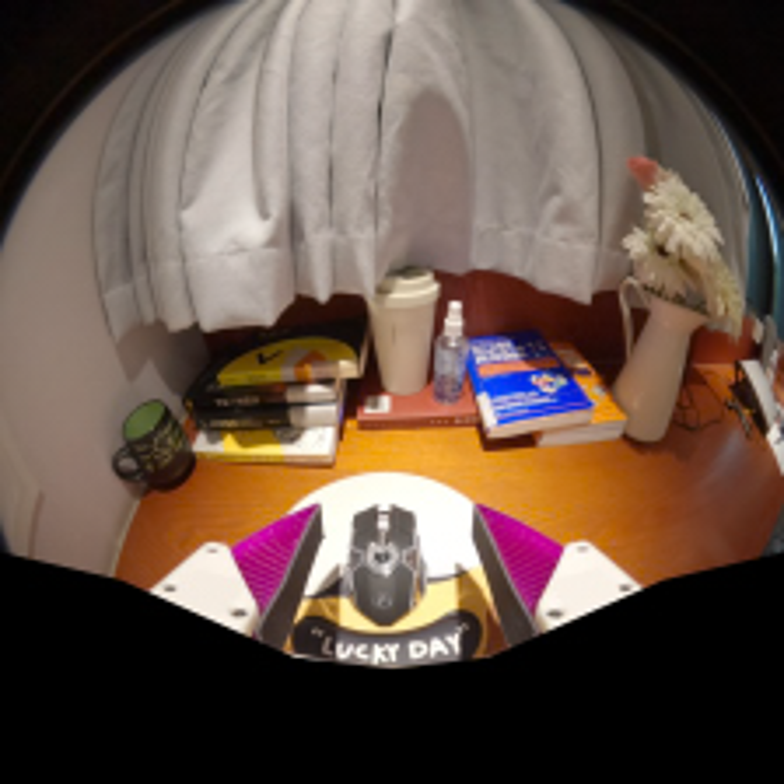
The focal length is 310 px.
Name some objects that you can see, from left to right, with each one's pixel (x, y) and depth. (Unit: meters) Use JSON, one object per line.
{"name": "black mug", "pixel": [155, 453], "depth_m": 0.287}
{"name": "black book", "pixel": [211, 397], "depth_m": 0.381}
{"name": "red book", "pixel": [376, 407], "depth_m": 0.415}
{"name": "black computer mouse", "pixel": [386, 575], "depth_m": 0.217}
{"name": "white travel cup", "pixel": [400, 309], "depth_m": 0.343}
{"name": "clear spray bottle", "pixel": [453, 348], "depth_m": 0.362}
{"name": "blue book", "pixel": [519, 383], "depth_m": 0.391}
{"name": "orange book", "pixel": [607, 421], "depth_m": 0.341}

